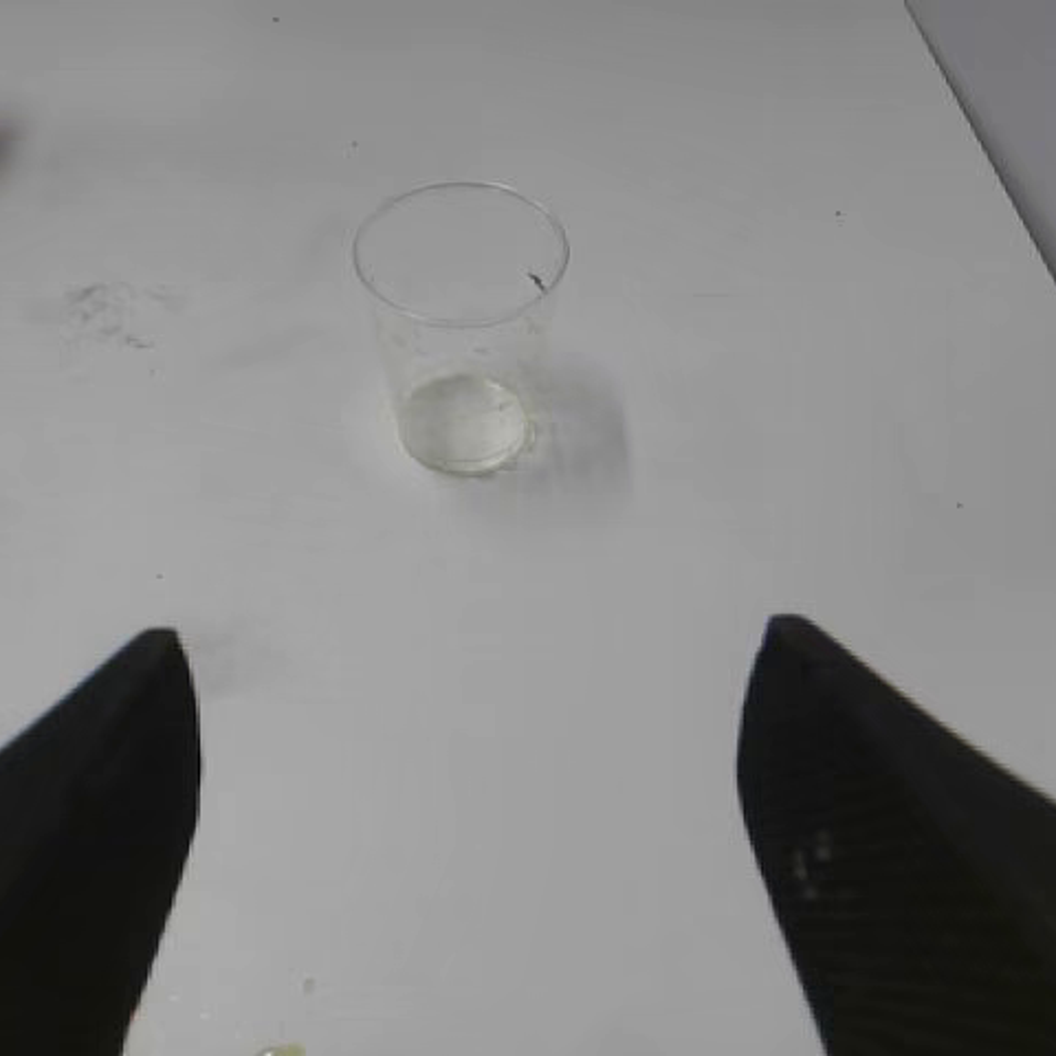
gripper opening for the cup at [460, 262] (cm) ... 6.2
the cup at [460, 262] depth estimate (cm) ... 40.8
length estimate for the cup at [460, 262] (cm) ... 10.8
